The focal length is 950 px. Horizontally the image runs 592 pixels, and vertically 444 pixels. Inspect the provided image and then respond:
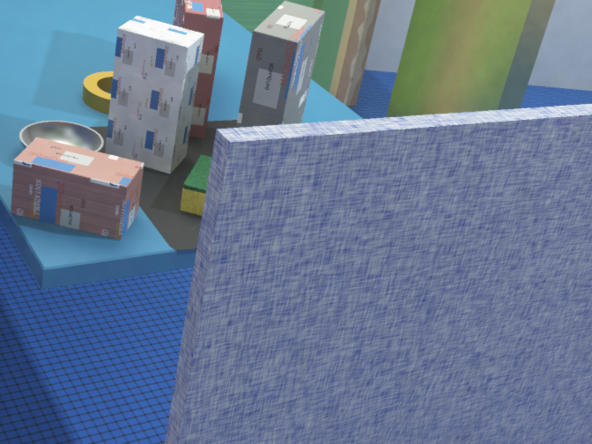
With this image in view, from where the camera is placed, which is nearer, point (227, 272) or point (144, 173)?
point (227, 272)

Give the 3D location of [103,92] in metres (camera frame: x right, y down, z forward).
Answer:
(-0.284, -0.192, 1.411)

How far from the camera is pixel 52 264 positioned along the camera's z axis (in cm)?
104.2

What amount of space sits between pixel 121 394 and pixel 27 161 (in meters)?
1.016

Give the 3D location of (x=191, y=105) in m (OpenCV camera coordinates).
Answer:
(-0.140, -0.157, 1.283)

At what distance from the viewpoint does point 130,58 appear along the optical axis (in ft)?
3.988

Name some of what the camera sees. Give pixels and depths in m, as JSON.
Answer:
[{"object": "box", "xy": [152, 92], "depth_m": 1.230}]

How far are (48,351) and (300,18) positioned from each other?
1120mm

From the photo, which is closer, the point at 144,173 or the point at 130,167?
the point at 130,167

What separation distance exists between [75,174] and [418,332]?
0.453 m

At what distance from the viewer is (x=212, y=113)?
148.1 centimetres

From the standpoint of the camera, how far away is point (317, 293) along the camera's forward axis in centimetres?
75.0

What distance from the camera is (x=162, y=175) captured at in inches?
49.97

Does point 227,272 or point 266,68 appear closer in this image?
point 227,272

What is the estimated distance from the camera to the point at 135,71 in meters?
1.222

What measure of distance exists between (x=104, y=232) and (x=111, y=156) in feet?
0.306

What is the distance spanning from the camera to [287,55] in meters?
1.191

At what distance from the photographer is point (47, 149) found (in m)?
1.118
